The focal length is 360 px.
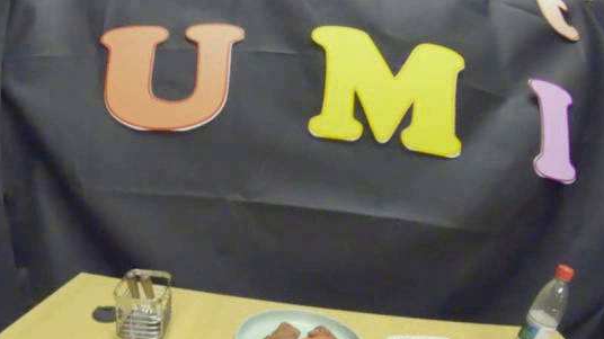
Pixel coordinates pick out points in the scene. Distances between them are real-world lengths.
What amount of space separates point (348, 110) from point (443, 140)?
0.23 metres

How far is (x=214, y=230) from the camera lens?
2.416 ft

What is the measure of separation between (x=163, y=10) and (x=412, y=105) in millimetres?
604

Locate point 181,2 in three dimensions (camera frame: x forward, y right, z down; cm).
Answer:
(75.1, -23.5, -48.0)

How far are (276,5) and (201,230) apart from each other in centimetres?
62.9

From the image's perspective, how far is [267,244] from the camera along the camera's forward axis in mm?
749

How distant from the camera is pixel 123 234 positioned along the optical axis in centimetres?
70.6

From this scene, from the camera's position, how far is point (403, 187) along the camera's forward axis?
0.79 m

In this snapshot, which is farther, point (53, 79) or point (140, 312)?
point (53, 79)

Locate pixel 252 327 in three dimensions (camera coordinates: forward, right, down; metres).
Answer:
(0.519, -0.071, 0.284)

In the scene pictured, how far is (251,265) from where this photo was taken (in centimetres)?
74.4

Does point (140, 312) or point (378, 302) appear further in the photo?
point (378, 302)

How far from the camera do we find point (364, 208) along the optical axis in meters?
0.77

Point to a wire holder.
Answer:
(142,309)

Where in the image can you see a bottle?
[535, 323]

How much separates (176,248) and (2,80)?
0.65m

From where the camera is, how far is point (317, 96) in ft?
2.54

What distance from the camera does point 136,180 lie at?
0.72 meters
